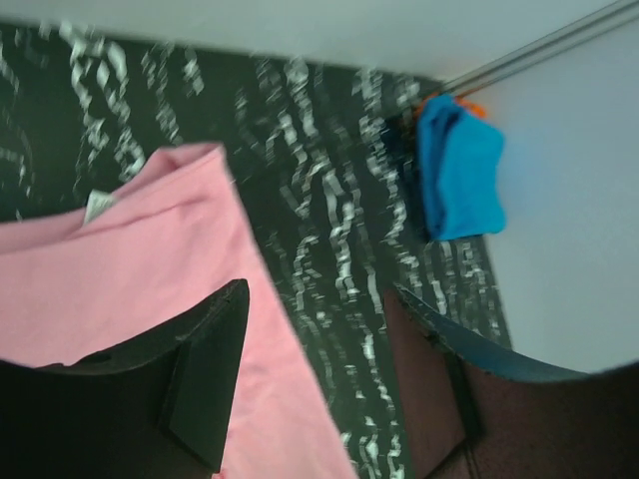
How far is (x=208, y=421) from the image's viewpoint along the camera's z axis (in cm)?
10.0

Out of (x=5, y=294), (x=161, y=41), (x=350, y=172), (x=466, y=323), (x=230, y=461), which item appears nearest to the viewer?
(x=5, y=294)

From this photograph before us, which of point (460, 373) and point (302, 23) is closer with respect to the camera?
point (460, 373)

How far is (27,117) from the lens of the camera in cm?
25.7

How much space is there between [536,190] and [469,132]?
198 millimetres

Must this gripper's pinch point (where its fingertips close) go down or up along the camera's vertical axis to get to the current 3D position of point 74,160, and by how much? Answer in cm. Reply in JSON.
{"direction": "up", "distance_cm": 7.8}

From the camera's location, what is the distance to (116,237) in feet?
0.901

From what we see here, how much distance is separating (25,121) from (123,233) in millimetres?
94

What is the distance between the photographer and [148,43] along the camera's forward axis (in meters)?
0.324

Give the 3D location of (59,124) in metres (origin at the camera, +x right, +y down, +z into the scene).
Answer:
(-0.183, -0.083, 0.269)

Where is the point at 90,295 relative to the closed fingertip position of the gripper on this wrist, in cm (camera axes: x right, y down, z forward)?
(-15.4, 1.6, 11.2)

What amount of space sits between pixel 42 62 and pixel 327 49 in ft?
0.941

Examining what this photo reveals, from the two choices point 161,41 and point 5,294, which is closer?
point 5,294

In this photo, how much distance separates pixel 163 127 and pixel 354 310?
0.273 metres

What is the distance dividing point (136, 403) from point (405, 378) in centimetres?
7.9

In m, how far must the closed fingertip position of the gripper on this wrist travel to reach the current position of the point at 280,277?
0.234

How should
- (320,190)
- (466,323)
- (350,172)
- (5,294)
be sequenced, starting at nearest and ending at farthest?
(5,294) < (320,190) < (350,172) < (466,323)

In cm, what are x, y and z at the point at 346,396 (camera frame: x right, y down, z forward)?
(2.8, 16.5, 41.6)

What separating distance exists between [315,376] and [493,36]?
1.720 feet

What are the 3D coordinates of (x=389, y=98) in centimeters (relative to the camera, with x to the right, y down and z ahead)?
(10.0, -21.2, 56.6)

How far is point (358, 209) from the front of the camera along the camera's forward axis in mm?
479

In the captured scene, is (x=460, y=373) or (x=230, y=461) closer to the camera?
(x=460, y=373)

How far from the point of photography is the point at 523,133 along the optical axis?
689 millimetres

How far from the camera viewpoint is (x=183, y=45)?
346mm

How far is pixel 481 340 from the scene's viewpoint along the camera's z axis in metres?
0.092

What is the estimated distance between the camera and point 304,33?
0.395 m

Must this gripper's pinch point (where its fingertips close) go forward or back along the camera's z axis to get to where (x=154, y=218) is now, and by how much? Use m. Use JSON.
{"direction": "forward", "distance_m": 0.145}
